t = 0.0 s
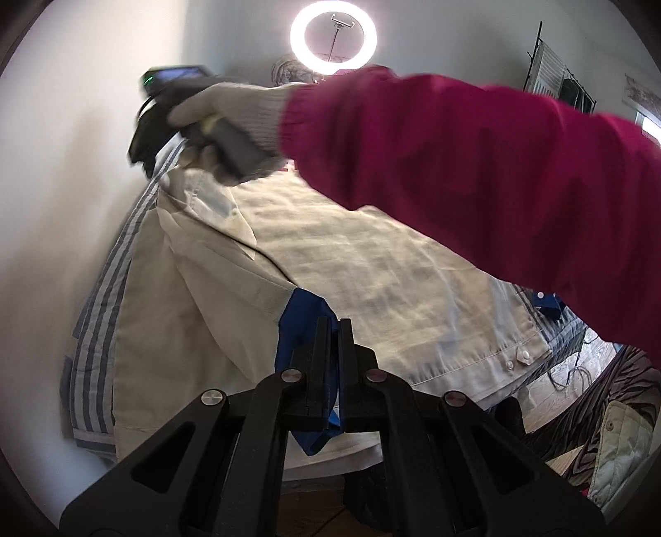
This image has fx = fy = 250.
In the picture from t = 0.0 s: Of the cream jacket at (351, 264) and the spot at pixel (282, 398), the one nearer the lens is the spot at pixel (282, 398).
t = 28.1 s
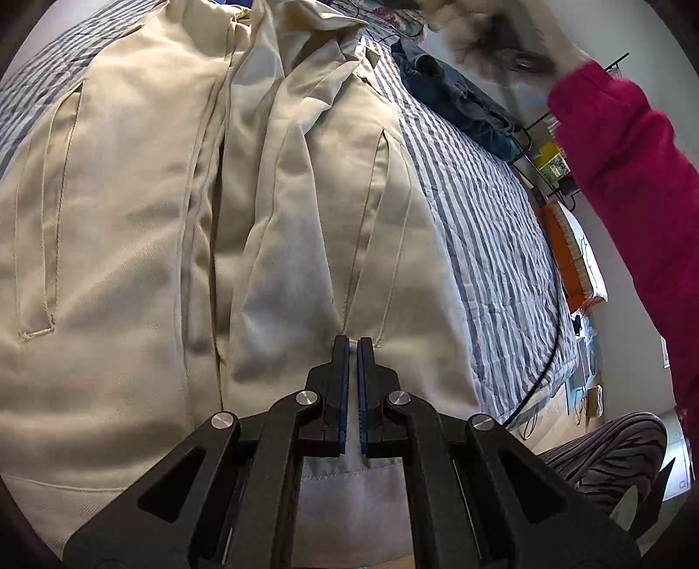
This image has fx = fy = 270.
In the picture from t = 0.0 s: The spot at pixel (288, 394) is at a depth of 7 cm.
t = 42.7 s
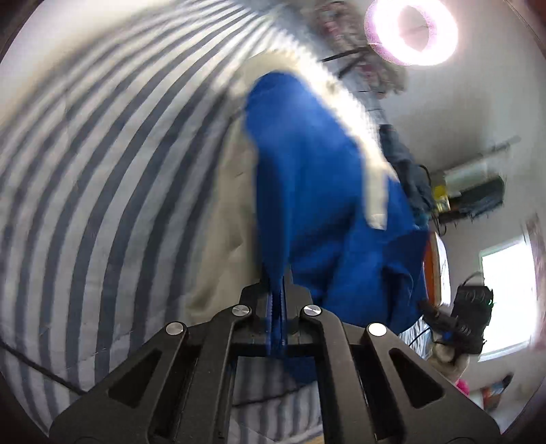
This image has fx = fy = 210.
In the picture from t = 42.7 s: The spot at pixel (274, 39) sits 34 cm from the camera.
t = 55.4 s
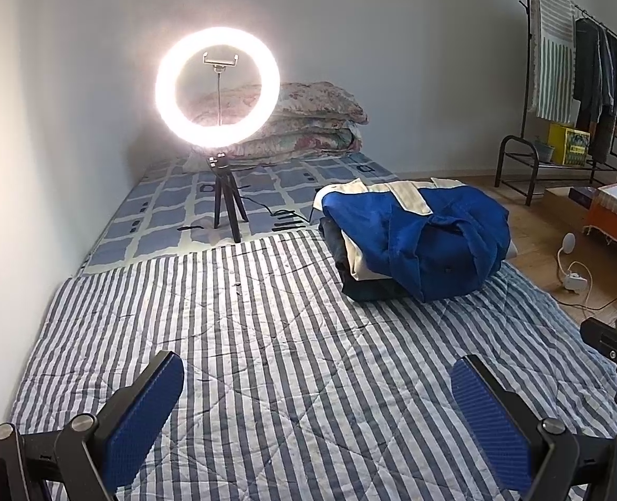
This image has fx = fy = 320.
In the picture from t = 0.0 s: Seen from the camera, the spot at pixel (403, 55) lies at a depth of 135 cm.
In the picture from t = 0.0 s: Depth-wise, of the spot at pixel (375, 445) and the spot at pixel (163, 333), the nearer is the spot at pixel (375, 445).
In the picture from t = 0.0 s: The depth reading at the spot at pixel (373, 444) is 18 cm.
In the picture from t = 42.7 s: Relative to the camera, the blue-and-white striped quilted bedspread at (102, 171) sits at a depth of 10 cm.
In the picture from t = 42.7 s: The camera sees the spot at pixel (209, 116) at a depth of 17 cm.
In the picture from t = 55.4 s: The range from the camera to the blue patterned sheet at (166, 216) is 90 cm.
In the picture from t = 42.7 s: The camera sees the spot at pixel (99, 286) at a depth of 9 cm.
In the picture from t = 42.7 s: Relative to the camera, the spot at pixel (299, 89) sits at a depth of 14 cm.
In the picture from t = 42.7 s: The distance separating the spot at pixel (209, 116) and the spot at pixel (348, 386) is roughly 21 cm.
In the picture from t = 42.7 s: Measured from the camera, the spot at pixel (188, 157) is 15 cm away.
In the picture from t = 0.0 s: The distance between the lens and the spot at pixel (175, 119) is 17 cm.
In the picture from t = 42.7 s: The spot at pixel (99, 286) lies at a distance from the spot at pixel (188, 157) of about 11 cm.
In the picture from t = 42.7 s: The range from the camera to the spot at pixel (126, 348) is 8 cm.
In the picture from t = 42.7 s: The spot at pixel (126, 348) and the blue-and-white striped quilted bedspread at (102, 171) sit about 11 cm from each other.
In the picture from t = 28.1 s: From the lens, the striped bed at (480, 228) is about 28 cm away.
